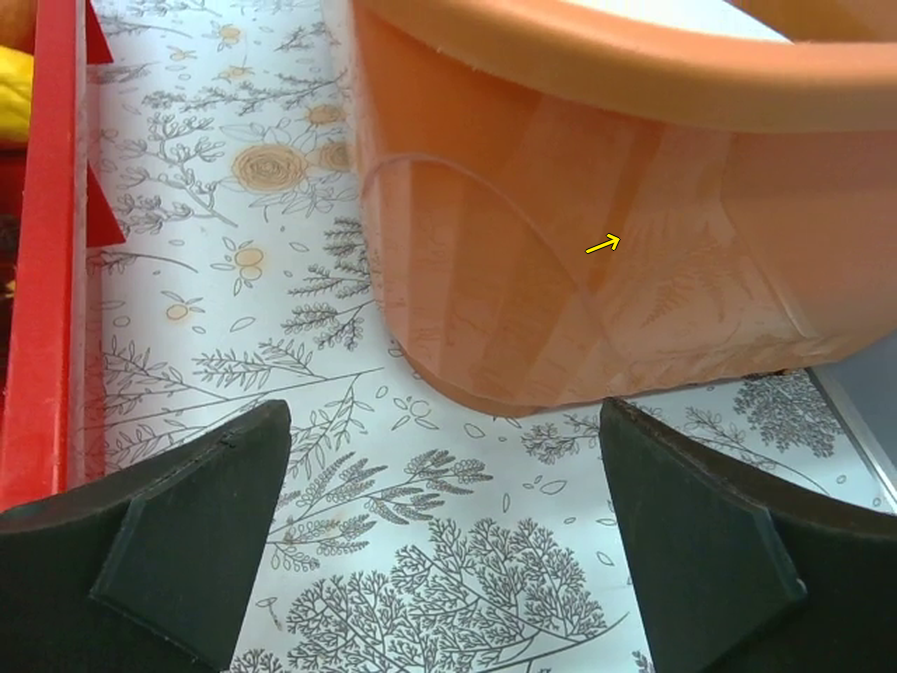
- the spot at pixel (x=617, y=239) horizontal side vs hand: right
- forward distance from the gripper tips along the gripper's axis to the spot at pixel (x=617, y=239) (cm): 2.9
